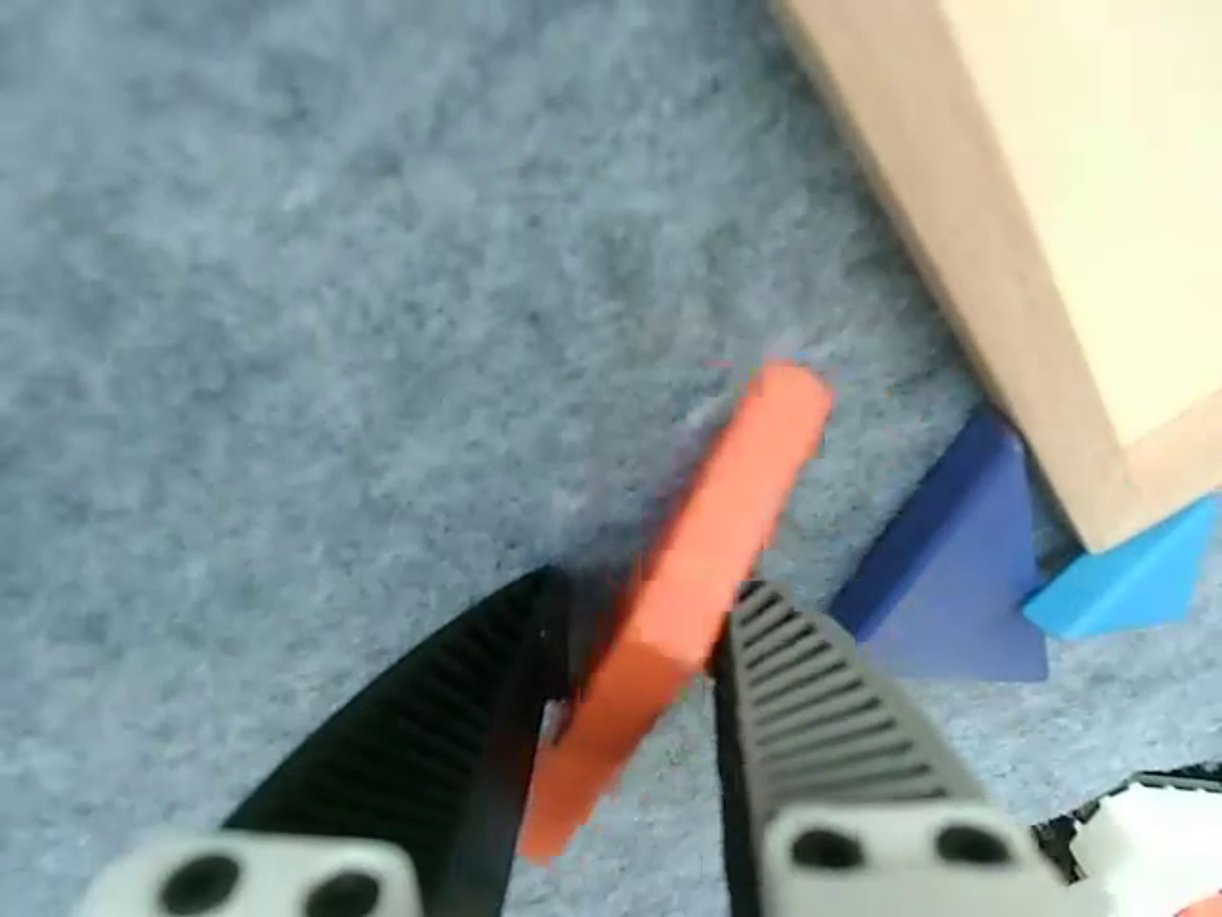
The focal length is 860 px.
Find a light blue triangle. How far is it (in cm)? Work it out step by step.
Pixel: (1135, 583)
Endpoints: (1042, 628), (1203, 553)
Size in pixels = √((1203 − 1042)² + (628 − 553)²) = 178 px
Actual size ≈ 2.8 cm
Distance from the camera = focal length × actual size / size in pixels = 860 × 2.8 / 178 = 13.5 cm
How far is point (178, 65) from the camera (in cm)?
6.5
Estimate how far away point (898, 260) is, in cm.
9.3
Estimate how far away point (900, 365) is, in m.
0.103
